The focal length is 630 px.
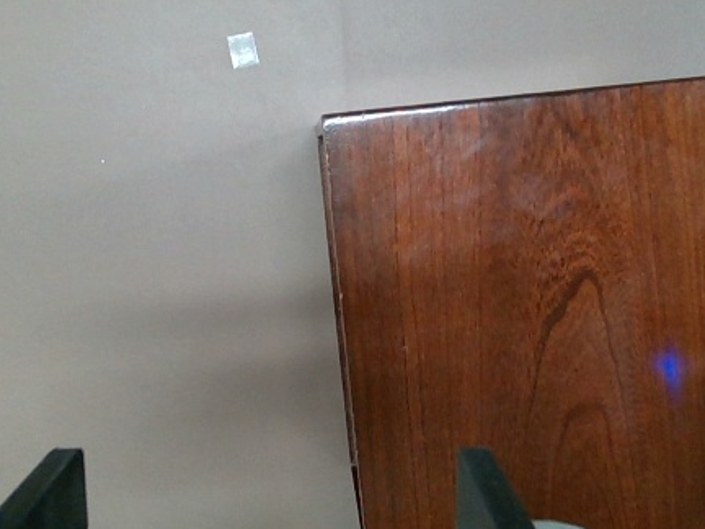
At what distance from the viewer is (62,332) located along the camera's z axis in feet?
1.97

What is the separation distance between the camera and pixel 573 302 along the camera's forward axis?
41.4 cm

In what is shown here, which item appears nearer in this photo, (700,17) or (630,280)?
(630,280)

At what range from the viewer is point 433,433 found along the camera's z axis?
1.387 ft

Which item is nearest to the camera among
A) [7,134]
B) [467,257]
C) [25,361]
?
[467,257]

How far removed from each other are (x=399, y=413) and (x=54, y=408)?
381mm

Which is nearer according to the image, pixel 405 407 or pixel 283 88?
pixel 405 407

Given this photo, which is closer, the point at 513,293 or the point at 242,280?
the point at 513,293

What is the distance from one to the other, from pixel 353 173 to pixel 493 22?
290 millimetres

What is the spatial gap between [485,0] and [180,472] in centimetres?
54.4

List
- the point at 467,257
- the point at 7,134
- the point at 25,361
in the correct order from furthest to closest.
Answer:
the point at 25,361 > the point at 7,134 > the point at 467,257

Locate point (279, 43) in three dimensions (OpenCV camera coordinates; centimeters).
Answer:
(-6.7, -20.4, 56.9)

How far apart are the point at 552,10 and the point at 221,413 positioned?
500 mm

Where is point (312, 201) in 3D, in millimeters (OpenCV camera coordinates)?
(-39, -60, 599)

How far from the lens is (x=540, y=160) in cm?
39.7

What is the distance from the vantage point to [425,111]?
0.39 meters

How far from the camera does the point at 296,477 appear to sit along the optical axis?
2.126 ft

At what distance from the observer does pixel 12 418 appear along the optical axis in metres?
0.61

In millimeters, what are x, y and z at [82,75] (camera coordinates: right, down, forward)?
(-250, -174, 559)

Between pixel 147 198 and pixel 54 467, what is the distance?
47.9cm

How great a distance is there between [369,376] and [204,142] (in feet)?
0.96

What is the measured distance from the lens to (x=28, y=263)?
0.59 meters

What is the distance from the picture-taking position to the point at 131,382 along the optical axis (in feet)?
2.02
